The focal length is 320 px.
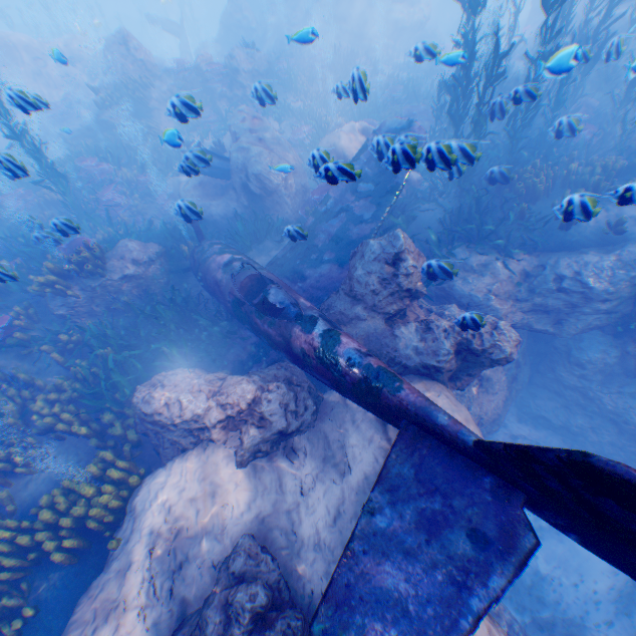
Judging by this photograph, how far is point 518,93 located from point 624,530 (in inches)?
270

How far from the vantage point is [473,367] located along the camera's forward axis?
6.12 meters

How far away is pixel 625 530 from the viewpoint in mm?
2463

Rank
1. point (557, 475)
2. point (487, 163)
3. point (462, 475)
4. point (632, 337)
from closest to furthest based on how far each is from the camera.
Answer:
point (557, 475)
point (462, 475)
point (632, 337)
point (487, 163)

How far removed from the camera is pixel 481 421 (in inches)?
330

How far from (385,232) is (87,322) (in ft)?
26.5

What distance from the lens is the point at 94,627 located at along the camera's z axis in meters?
3.95

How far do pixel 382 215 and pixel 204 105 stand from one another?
47.1ft

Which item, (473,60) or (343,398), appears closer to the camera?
(343,398)

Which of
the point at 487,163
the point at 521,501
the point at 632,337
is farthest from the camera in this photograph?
the point at 487,163

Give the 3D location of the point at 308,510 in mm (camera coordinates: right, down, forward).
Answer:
(-144, 2897, 4839)

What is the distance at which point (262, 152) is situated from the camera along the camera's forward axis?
35.6 feet

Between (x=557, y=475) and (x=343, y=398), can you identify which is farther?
(x=343, y=398)

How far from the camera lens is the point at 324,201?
934 centimetres

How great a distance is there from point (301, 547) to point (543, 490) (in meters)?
3.24

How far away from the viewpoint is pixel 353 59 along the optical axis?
62.2 feet

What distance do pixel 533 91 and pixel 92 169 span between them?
15.2m

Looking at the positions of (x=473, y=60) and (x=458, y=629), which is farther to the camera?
(x=473, y=60)

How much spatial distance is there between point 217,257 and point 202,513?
221 inches

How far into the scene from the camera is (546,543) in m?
13.9

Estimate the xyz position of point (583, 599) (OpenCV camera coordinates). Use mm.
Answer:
(10817, 11472, 13084)

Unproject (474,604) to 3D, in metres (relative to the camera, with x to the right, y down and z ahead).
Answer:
(1.36, 2.48, 2.78)

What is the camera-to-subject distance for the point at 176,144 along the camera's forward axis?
6958mm
